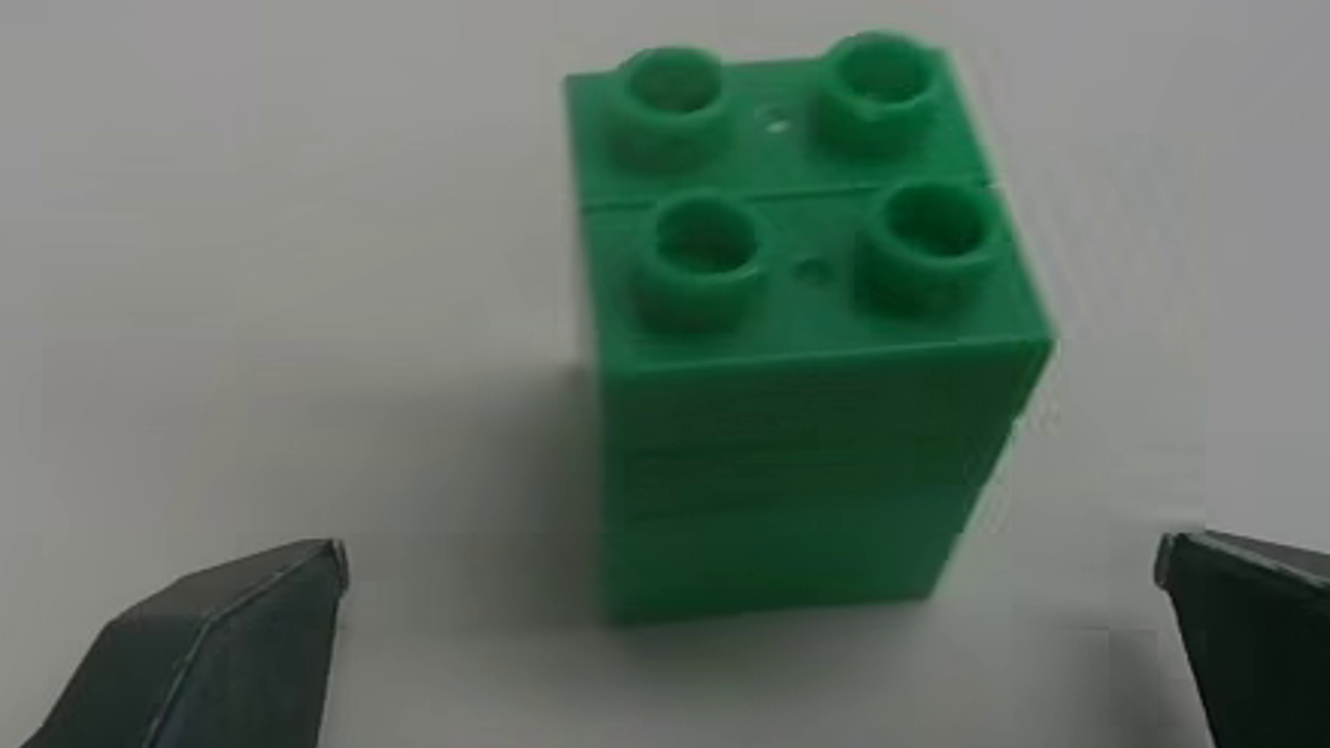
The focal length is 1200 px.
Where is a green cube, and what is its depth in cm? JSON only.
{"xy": [804, 334], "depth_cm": 8.5}
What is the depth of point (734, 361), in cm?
8.4
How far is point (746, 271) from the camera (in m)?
0.083
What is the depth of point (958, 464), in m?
0.095
